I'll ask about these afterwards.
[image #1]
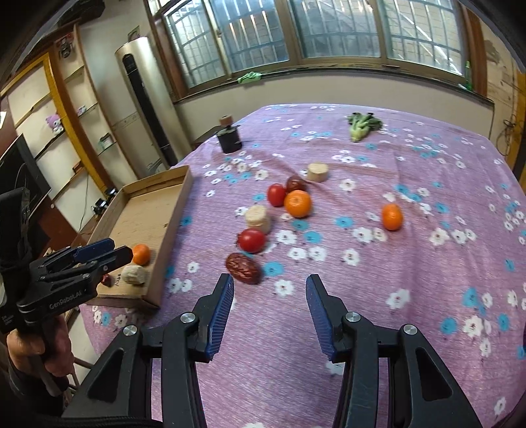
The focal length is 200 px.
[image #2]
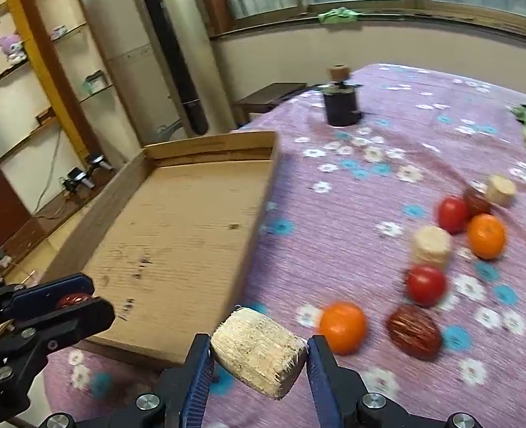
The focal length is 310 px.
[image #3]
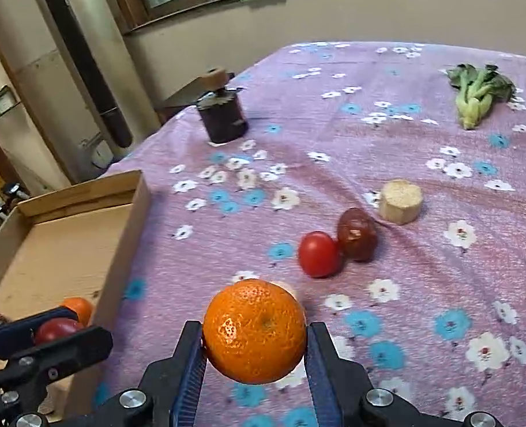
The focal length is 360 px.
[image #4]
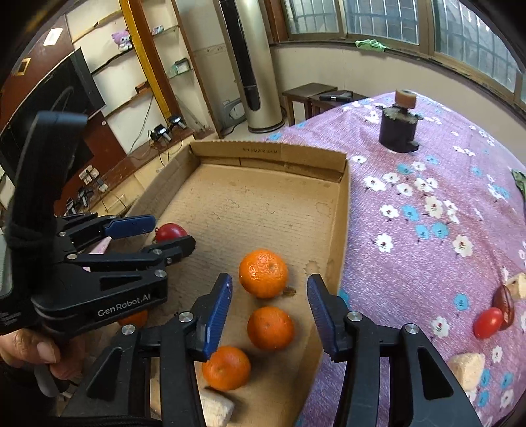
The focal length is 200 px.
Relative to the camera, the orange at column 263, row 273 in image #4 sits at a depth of 0.14 m.
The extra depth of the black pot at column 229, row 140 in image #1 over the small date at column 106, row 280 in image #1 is 0.22 m.
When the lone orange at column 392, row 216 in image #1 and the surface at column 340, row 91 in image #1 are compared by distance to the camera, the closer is the lone orange at column 392, row 216 in image #1.
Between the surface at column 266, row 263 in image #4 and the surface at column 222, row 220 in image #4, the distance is 0.08 m.
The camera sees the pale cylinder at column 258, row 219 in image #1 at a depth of 0.25 m.
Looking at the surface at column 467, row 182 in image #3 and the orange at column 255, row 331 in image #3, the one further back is the surface at column 467, row 182 in image #3.
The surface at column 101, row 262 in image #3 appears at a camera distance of 0.32 m.
